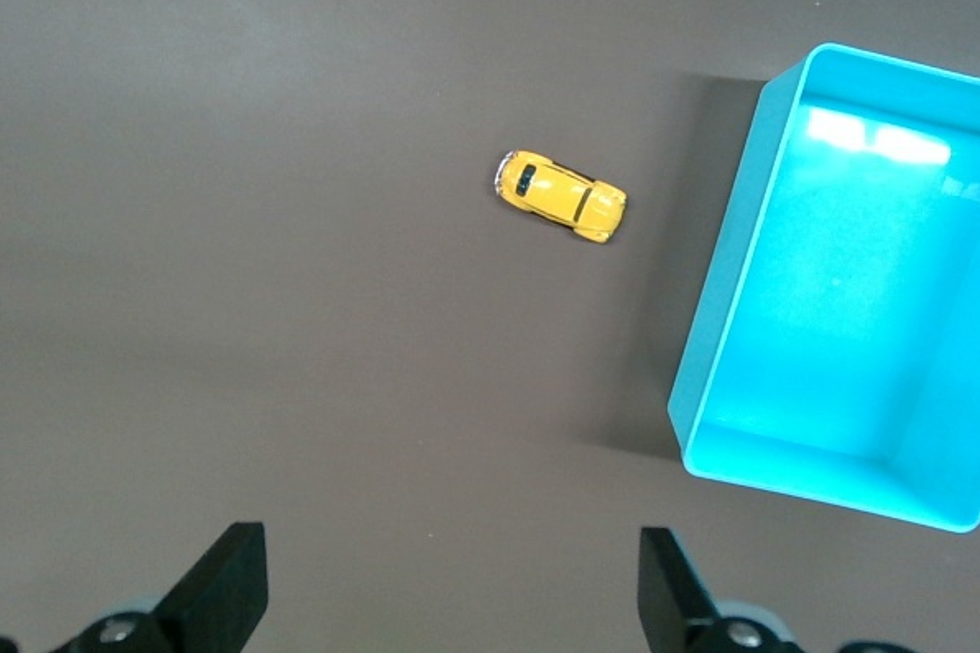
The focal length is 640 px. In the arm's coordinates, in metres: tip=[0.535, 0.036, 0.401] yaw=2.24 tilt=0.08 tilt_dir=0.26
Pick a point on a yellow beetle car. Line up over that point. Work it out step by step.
Yellow beetle car: at (561, 196)
Going straight down, the gripper lands at: (497, 292)
Gap right in the image ≈ 0.053 m
Gap up in the image ≈ 0.083 m
Image right, in the arm's axes = (cos(yaw), sin(yaw)) = (cos(2.24), sin(2.24)) = (-0.620, 0.784)
Image up, in the arm's axes = (-sin(yaw), cos(yaw)) = (-0.784, -0.620)
Move = gap right · image right + gap up · image up = 0.053 · (-0.620, 0.784) + 0.083 · (-0.784, -0.620) = (-0.098, -0.010) m
Goal = tip + move = (0.535, 0.036) + (-0.098, -0.010) = (0.437, 0.026) m
Distance to move = √((-0.098)² + (-0.010)²) = 0.099 m
Lined up to begin with (within 0.02 m)? 0.099 ≥ 0.02, so no
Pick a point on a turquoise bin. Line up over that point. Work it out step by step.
Turquoise bin: at (714, 333)
Going straight down, the gripper lands at: (497, 292)
Gap right in the image ≈ 0.152 m
Gap up in the image ≈ -0.009 m
Image right, in the arm's axes = (cos(yaw), sin(yaw)) = (cos(2.24), sin(2.24)) = (-0.620, 0.784)
Image up, in the arm's axes = (-sin(yaw), cos(yaw)) = (-0.784, -0.620)
Move = gap right · image right + gap up · image up = 0.152 · (-0.620, 0.784) + (-0.009) · (-0.784, -0.620) = (-0.087, 0.125) m
Goal = tip + move = (0.535, 0.036) + (-0.087, 0.125) = (0.448, 0.161) m
Distance to move = √((-0.087)² + 0.125²) = 0.152 m
Lined up to begin with (within 0.02 m)? 0.152 ≥ 0.02, so no
